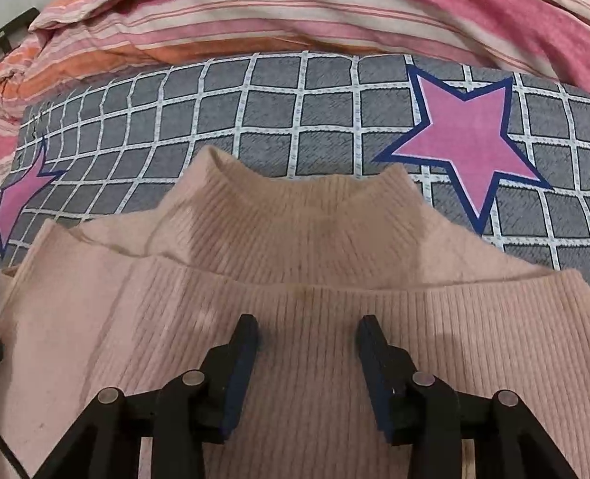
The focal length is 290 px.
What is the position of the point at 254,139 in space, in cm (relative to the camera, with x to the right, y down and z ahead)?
(-2.9, -7.1, 19.9)

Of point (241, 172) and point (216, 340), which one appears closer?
point (216, 340)

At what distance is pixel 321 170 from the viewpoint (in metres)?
0.184

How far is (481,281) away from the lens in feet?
0.386

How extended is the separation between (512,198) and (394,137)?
88mm

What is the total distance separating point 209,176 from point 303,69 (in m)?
0.123

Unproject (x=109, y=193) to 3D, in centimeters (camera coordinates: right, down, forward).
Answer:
(-15.6, -4.0, 20.9)

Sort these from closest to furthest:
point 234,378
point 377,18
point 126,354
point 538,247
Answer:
1. point 234,378
2. point 126,354
3. point 538,247
4. point 377,18

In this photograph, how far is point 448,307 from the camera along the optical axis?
0.114 m

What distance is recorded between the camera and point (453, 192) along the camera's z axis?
0.157 metres

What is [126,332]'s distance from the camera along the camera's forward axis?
0.379 ft

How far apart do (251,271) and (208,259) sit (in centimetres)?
2.3

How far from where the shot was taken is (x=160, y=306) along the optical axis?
0.409 ft

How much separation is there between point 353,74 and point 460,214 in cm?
12.9

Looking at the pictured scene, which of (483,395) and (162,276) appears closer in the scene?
(483,395)

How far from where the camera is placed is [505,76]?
5.96 inches

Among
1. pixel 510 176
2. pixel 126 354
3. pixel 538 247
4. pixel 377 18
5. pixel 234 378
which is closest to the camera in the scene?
pixel 234 378

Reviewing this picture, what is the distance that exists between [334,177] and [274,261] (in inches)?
2.47

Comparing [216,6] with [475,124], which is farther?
[216,6]

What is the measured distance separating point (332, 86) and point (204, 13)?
14.7cm

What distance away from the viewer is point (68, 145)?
258 millimetres

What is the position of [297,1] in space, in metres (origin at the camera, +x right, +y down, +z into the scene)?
(-0.001, -0.194, 0.180)

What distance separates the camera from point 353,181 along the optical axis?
16.5 cm
